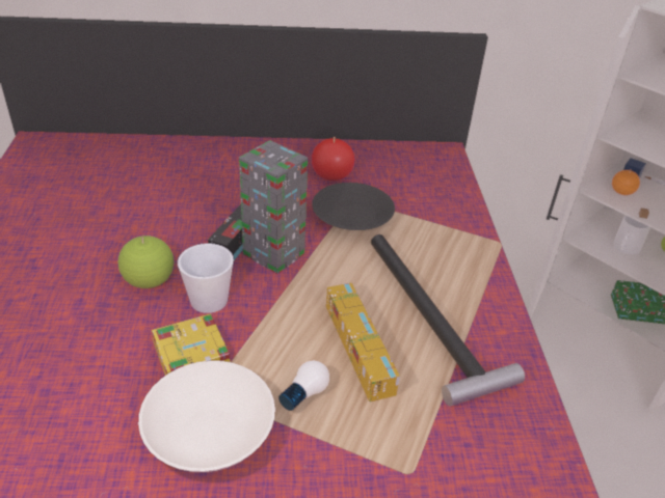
pixel (329, 169) z distance from camera	1202mm.
far object pixel (409, 276) vs the plate near (353, 205)	The plate near (353, 205).
depth of the bowl near (207, 416)	812mm.
est. distance the cup near (207, 265) to the plate near (353, 205)	317mm.
